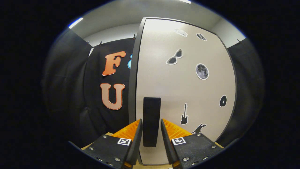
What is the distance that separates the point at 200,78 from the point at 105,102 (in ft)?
2.861

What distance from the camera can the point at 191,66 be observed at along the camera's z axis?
0.166m

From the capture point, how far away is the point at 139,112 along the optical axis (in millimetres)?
163

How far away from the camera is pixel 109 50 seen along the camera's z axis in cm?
78.4

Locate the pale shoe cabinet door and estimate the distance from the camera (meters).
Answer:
(185, 93), 0.162 meters

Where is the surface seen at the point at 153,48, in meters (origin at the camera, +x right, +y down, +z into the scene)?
(0.003, -0.112, 0.171)

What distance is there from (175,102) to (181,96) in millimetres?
21

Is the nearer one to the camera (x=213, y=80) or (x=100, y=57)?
(x=213, y=80)

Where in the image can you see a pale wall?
(112, 32)

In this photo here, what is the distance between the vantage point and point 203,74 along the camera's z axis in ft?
0.538

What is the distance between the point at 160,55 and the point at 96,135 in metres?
1.154

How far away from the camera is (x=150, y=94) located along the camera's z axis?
0.541ft

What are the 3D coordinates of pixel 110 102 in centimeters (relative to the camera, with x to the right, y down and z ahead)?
(-44.8, 18.5, 72.0)

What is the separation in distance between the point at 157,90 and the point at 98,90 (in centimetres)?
85.5

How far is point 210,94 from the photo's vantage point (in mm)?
161

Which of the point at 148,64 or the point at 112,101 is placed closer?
the point at 148,64

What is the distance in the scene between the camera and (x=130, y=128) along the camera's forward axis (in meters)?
0.105

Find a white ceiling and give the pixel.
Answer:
(131, 11)

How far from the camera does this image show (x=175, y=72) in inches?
6.56
